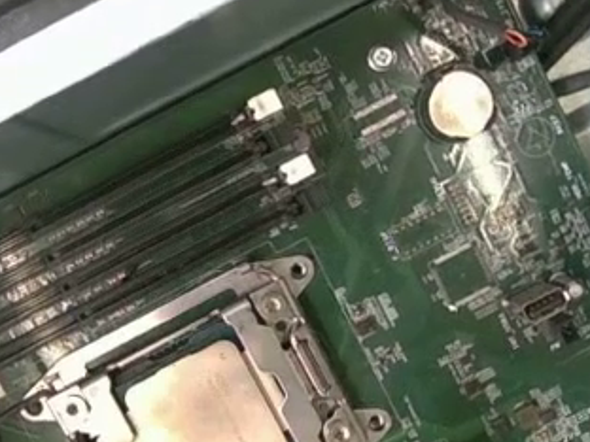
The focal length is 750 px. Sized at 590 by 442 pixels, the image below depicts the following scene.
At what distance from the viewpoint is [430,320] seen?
0.246 meters

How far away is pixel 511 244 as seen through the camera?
24.8 cm

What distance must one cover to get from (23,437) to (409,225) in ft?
0.464

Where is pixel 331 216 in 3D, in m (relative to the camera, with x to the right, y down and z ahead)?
(0.011, -0.001, 0.240)

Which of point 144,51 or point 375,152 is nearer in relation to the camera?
point 144,51

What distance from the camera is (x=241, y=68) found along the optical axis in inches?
9.05

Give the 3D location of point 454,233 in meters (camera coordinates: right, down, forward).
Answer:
(0.051, 0.004, 0.245)

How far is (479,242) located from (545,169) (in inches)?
1.23

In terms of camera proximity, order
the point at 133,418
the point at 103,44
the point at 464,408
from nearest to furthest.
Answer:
the point at 103,44
the point at 133,418
the point at 464,408

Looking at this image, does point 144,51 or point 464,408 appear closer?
point 144,51

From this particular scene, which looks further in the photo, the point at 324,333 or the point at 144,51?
the point at 324,333

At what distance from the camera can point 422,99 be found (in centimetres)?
24.0

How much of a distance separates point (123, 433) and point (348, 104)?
0.409 feet

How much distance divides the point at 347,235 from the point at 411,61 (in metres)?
0.058

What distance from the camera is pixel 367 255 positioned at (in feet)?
0.794

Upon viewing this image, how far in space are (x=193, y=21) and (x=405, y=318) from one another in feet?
0.575

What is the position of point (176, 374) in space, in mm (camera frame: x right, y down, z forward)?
(-37, 48, 228)

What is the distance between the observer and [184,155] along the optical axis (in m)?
0.231

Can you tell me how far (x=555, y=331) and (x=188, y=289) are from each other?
119mm

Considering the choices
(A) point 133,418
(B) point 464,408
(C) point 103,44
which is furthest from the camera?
(B) point 464,408

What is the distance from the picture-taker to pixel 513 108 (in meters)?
0.245

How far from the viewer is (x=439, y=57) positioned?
0.791ft

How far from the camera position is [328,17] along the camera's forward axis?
0.747ft
